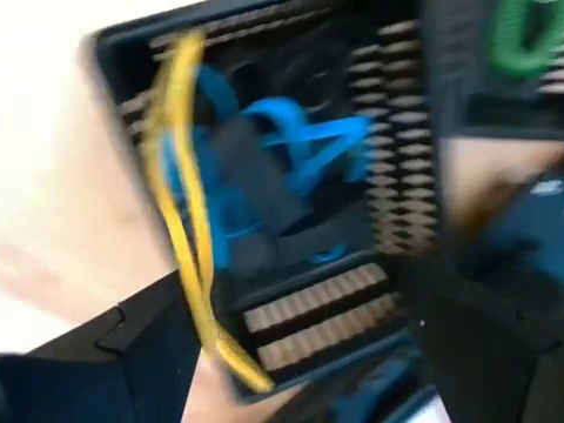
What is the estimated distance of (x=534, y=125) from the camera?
171mm

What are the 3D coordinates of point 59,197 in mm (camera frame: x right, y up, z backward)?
(-97, 6, -163)

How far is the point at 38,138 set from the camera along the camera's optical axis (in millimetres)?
153

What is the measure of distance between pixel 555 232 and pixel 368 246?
117 millimetres

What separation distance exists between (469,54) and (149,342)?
206 millimetres

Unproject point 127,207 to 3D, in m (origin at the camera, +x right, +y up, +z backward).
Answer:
(-0.071, 0.002, -0.174)

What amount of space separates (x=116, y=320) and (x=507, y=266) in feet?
0.680

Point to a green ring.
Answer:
(530,34)

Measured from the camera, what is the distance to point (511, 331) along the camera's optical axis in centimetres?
6.6

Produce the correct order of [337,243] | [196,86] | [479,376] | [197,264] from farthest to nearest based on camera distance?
[337,243] > [196,86] > [197,264] > [479,376]

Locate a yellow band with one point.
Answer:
(188, 212)

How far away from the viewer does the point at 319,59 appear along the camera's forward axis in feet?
0.498

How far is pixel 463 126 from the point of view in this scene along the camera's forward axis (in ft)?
0.490

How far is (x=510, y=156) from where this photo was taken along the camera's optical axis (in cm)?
23.4

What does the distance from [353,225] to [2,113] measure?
157 mm

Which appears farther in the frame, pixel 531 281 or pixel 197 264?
pixel 531 281

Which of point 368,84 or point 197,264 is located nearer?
point 197,264

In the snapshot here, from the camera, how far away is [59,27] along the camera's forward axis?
0.465 ft

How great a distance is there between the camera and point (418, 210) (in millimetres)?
175
